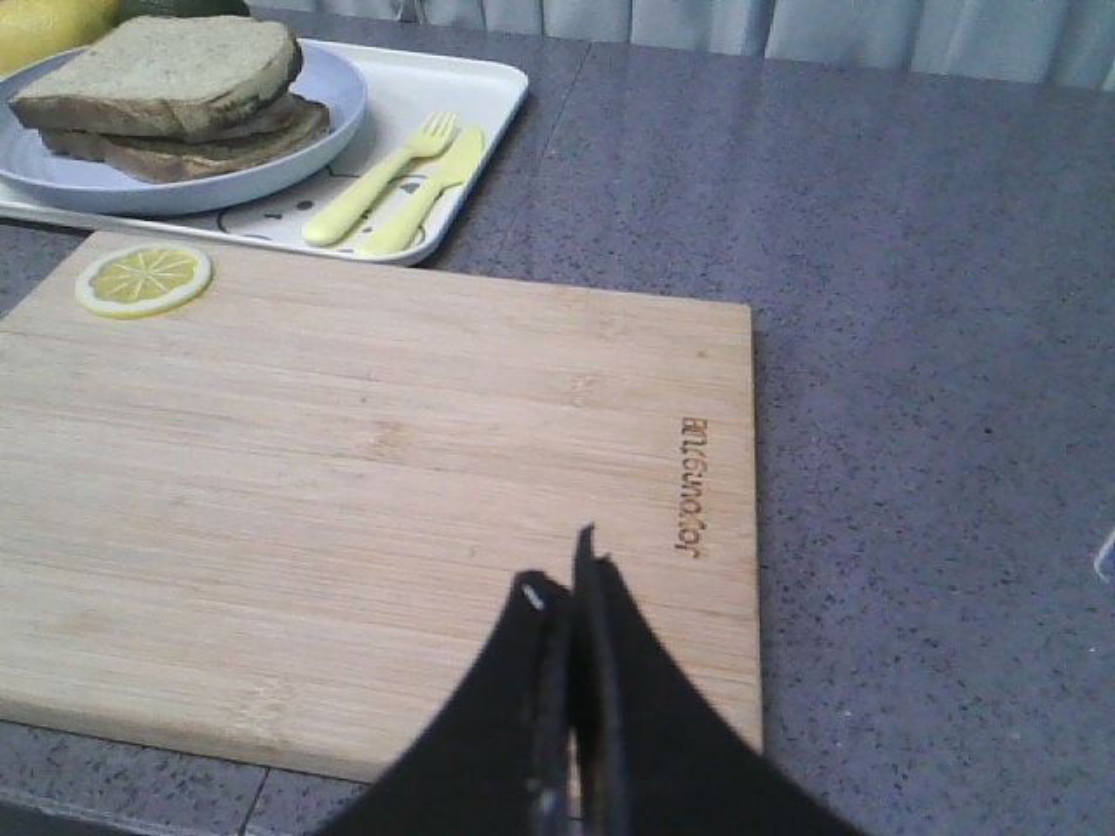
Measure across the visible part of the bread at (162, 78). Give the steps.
Physical size ≈ 14.6 cm
Edge pixels: (40, 78), (293, 78)
Size in pixels = 293 - 40 = 253 px
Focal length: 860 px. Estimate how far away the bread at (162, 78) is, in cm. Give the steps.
Depth = focal length × physical size / size in pixels = 860 × 14.6 / 253 = 49.6 cm
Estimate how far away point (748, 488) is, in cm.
32.0
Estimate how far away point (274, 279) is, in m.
0.41
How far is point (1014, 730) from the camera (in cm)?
27.1
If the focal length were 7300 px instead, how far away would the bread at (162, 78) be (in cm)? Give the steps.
Depth = focal length × physical size / size in pixels = 7300 × 14.6 / 253 = 421.3 cm
